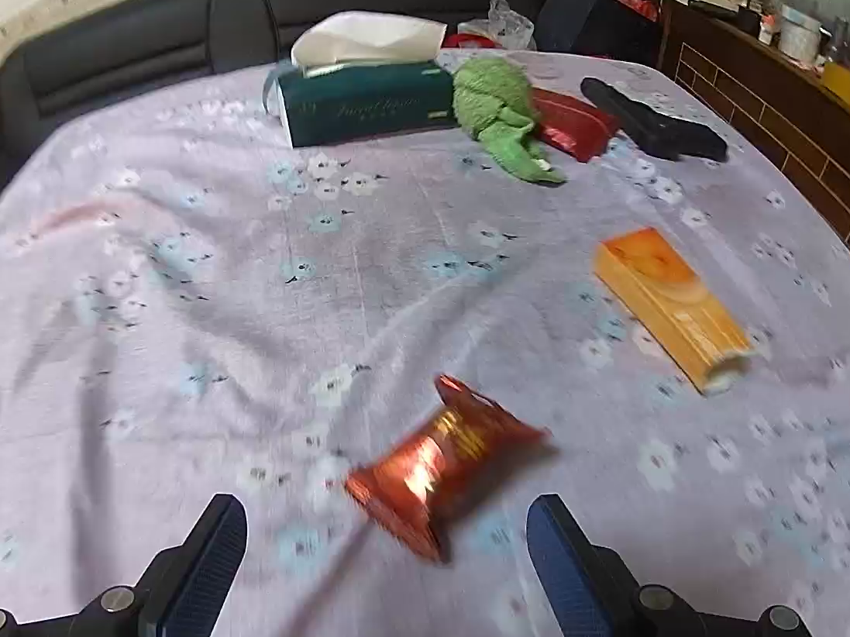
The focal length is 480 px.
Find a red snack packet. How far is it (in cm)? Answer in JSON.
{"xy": [418, 484], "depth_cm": 16.8}
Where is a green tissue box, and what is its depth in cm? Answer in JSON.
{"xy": [358, 100], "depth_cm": 33.5}
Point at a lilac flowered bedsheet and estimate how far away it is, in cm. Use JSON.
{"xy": [186, 306], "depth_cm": 25.9}
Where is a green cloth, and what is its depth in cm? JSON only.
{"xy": [491, 100], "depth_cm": 32.6}
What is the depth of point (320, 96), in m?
0.328
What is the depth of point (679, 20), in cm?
78.8
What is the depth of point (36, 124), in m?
1.050
